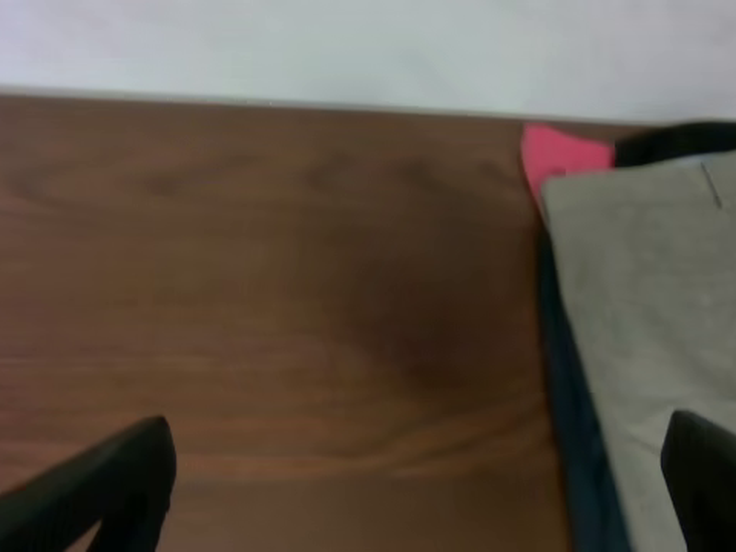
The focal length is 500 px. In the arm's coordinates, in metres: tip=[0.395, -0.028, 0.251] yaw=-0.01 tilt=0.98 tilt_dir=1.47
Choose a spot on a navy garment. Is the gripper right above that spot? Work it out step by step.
Navy garment: pixel (597, 522)
Spot straight below the gripper: (357, 537)
Error right in the image ≈ 0.159 m
Error up in the image ≈ 0.011 m
Image right, in the arm's axes = (cos(yaw), sin(yaw)) = (cos(-0.01), sin(-0.01)) = (1.000, -0.010)
Image up, in the arm's axes = (-sin(yaw), cos(yaw)) = (0.010, 1.000)
Move = error right × image right + error up × image up = 0.159 × (1.000, -0.010) + 0.011 × (0.010, 1.000) = (0.159, 0.009) m
Target = tip + move = (0.395, -0.028) + (0.159, 0.009) = (0.554, -0.019) m
Distance to move = √(0.159² + 0.009²) = 0.159 m
Lined up (within 0.02 m)? 0.159 ≥ 0.02, so no
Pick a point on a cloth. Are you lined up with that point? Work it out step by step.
Cloth: pixel (727, 327)
Spot straight below the gripper: (357, 537)
Error right in the image ≈ 0.272 m
Error up in the image ≈ 0.145 m
Image right, in the arm's axes = (cos(yaw), sin(yaw)) = (cos(-0.01), sin(-0.01)) = (1.000, -0.010)
Image up, in the arm's axes = (-sin(yaw), cos(yaw)) = (0.010, 1.000)
Move = error right × image right + error up × image up = 0.272 × (1.000, -0.010) + 0.145 × (0.010, 1.000) = (0.273, 0.142) m
Target = tip + move = (0.395, -0.028) + (0.273, 0.142) = (0.668, 0.114) m
Distance to move = √(0.273² + 0.142²) = 0.308 m
Lined up (within 0.02 m)? 0.308 ≥ 0.02, so no
